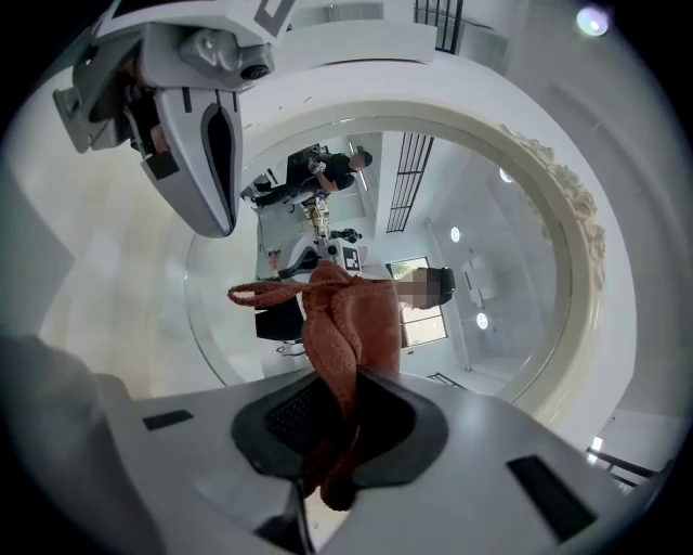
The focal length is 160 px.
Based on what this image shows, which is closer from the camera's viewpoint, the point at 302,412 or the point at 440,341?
the point at 302,412

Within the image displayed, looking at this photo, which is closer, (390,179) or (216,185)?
(216,185)

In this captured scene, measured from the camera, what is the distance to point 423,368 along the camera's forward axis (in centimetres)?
535.8

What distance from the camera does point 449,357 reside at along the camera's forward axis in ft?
17.148

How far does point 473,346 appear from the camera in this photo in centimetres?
477.6

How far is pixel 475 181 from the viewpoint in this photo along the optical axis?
10.874 ft

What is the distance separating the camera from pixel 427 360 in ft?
17.771

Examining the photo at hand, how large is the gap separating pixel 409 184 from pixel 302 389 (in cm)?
547.3

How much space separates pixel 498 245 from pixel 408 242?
3336 millimetres

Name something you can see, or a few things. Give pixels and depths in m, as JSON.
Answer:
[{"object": "cloth", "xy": [341, 325], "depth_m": 0.101}]

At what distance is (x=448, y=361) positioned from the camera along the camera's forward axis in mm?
5183

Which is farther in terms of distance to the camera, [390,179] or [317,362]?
[390,179]

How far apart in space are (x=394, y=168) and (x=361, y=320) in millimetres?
4848

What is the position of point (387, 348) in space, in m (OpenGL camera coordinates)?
(0.027, -0.047, -0.105)

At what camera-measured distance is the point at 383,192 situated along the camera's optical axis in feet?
14.884

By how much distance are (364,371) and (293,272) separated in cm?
17.9

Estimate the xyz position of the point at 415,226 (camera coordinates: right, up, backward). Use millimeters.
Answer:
(2826, 2241, -6306)

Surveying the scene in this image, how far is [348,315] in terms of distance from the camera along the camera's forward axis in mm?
104
